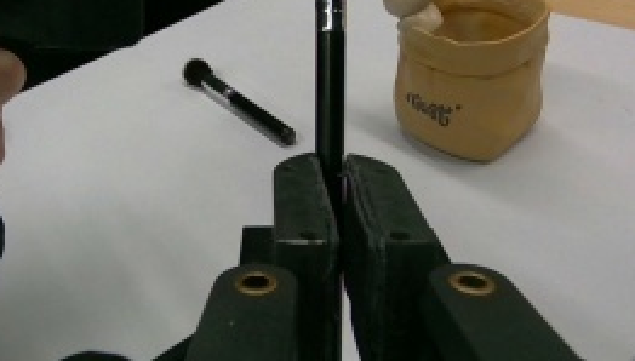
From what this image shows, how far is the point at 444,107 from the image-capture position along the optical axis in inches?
11.48

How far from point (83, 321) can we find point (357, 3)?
38.4cm

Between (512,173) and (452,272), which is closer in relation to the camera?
(452,272)

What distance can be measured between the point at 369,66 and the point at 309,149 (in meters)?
0.106

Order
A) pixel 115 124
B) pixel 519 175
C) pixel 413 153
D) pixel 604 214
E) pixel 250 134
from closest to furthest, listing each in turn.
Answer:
pixel 604 214 < pixel 519 175 < pixel 413 153 < pixel 250 134 < pixel 115 124

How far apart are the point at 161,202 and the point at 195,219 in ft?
0.110

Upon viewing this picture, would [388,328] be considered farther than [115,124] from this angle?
No

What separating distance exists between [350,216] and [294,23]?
0.445m

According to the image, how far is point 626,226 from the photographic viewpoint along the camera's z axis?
0.259 metres

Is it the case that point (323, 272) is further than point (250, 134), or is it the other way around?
point (250, 134)

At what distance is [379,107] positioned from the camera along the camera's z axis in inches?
14.53

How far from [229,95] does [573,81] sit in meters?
0.240

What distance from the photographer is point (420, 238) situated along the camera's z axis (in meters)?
0.076

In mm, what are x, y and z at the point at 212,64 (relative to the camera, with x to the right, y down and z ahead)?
(-96, -105, 468)

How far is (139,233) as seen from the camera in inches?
12.17

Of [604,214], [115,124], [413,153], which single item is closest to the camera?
[604,214]

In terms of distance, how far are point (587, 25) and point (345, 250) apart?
15.42 inches

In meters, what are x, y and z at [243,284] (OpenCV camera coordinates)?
(-0.010, 0.014, 0.071)

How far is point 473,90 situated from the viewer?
27.9 centimetres

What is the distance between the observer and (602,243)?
0.831 ft

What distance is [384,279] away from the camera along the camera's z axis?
0.247ft

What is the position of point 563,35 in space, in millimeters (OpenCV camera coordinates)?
(183, -109, 401)

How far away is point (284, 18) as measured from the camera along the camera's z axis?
20.43 inches
